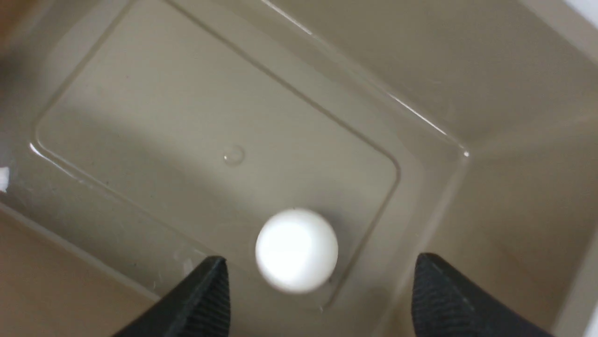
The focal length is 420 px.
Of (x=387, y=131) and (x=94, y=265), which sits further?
(x=387, y=131)

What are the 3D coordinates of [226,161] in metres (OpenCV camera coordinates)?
(-0.044, -0.008, 0.228)

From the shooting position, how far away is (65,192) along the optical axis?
0.206m

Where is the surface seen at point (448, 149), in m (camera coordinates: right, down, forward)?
(0.087, -0.017, 0.264)

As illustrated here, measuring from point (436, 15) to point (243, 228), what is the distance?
0.145 m

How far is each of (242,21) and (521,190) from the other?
0.174m

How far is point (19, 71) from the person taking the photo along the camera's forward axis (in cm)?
20.7

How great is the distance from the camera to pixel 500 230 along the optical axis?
0.213m

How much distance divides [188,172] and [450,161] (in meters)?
0.157

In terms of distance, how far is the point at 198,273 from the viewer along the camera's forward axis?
103 millimetres

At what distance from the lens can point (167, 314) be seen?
84 mm

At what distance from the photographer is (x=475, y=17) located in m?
0.195

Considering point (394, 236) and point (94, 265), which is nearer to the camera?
point (94, 265)

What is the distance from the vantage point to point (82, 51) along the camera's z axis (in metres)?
0.215

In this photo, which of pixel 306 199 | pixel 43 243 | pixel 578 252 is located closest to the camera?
pixel 578 252

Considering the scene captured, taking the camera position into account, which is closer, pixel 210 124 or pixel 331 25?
pixel 210 124

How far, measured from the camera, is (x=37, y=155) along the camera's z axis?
20.5cm

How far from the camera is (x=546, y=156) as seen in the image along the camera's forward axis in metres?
0.214

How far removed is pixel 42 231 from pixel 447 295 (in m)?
0.190

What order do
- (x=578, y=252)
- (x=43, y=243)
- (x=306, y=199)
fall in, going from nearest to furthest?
(x=578, y=252)
(x=43, y=243)
(x=306, y=199)

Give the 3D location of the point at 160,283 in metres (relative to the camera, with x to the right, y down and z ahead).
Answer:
(-0.074, 0.054, 0.212)

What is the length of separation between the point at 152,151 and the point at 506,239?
7.15 inches

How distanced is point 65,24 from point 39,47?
0.017m
